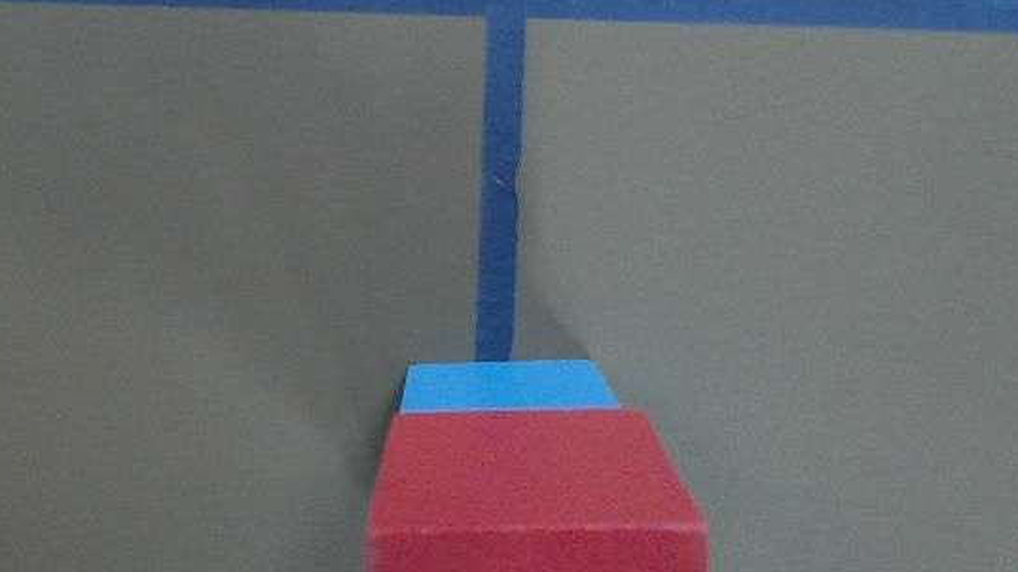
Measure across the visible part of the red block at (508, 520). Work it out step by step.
Actual span ≈ 5.1 cm
Edges: (370, 520), (704, 520)
Apparent span = 704 − 370 = 334 px
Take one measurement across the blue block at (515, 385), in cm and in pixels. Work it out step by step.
Actual span ≈ 4.8 cm
Edges: (404, 388), (605, 383)
Apparent span = √((605 − 404)² + (388 − 383)²) = 201 px
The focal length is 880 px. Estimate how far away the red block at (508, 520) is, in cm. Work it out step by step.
Distance = focal length × actual span / apparent span = 880 × 5.1 / 334 = 13.4 cm
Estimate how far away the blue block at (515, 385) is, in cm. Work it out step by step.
Distance = focal length × actual span / apparent span = 880 × 4.8 / 201 = 21.0 cm
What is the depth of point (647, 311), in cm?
23.2
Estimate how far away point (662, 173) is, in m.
0.23
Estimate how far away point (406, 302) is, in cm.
23.1
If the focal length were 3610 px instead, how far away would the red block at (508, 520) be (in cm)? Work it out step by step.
Distance = focal length × actual span / apparent span = 3610 × 5.1 / 334 = 55.1 cm
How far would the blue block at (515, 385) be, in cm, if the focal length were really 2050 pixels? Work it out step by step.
Distance = focal length × actual span / apparent span = 2050 × 4.8 / 201 = 49.0 cm
